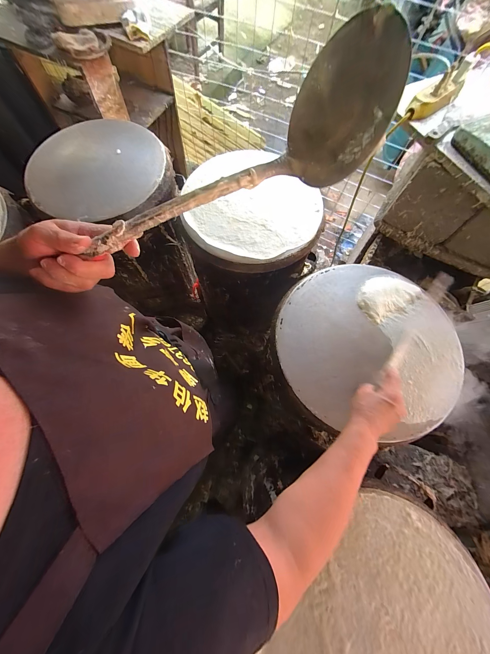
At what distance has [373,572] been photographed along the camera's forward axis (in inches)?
15.11

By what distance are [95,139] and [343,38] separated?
0.77m

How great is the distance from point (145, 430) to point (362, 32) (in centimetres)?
34.0

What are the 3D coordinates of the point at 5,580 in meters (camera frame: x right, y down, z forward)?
(-0.124, 0.130, 0.123)

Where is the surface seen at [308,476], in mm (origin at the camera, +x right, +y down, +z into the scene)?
(86, 204, 334)

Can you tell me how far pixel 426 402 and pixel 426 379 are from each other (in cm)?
4.4

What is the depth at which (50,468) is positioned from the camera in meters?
0.15

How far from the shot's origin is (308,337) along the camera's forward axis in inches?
20.15

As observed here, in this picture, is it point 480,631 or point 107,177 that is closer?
point 480,631

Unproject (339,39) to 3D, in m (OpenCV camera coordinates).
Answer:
(0.065, -0.199, 0.158)

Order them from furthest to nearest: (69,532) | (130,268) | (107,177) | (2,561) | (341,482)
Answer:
1. (130,268)
2. (107,177)
3. (341,482)
4. (69,532)
5. (2,561)

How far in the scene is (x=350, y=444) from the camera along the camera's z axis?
1.157 ft

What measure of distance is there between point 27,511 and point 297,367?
0.43 metres

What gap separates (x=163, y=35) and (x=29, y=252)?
0.97 meters

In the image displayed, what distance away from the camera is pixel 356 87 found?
16.6cm

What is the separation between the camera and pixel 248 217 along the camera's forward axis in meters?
0.59

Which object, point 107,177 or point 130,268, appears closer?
point 107,177

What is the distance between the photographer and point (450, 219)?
636 mm

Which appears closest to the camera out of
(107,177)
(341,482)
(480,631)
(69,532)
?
(69,532)

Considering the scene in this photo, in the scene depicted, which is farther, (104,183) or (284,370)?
(104,183)

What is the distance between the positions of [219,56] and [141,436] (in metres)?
2.90

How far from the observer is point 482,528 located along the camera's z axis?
2.690 feet

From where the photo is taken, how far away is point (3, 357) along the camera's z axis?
6.61 inches
